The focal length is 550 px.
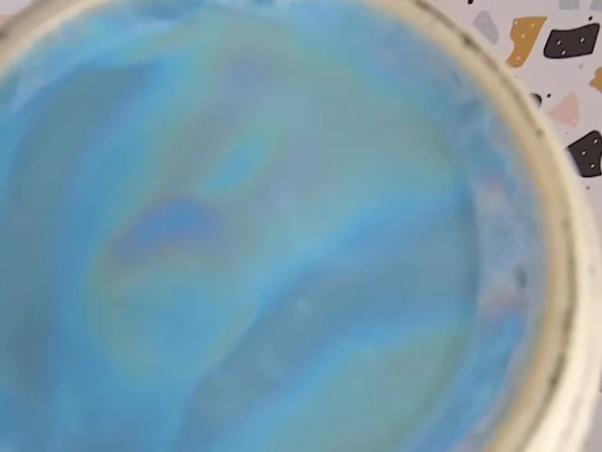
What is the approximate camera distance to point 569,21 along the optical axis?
56.8 cm

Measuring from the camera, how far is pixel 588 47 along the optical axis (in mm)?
559

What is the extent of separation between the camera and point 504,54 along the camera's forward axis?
600mm

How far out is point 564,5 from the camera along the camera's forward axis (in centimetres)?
57.0
